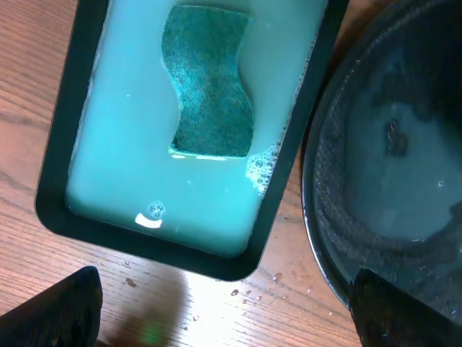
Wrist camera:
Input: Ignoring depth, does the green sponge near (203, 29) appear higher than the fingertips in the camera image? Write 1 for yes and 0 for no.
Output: 1.
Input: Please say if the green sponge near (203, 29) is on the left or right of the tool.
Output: That's left.
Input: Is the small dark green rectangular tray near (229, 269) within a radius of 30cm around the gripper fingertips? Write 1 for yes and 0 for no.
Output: 1
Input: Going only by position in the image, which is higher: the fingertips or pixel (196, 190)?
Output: In the image, pixel (196, 190) appears higher than the fingertips.
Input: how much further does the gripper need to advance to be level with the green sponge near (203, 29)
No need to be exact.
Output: Roughly 0.19m.
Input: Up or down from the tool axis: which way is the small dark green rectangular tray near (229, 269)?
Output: It's down in the gripper's frame.
